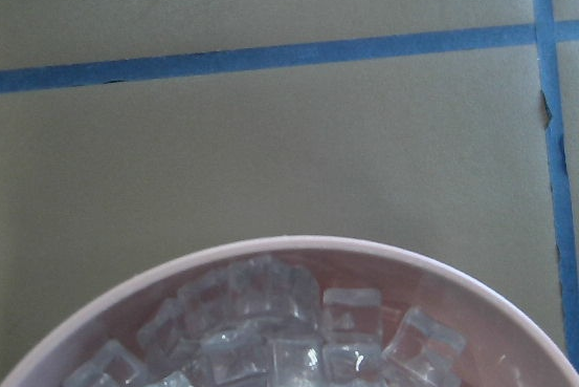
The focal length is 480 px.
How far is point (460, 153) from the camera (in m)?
0.238
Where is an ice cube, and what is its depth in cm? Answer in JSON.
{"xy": [352, 310], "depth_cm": 18.3}
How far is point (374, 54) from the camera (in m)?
0.233
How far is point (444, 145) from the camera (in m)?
0.237
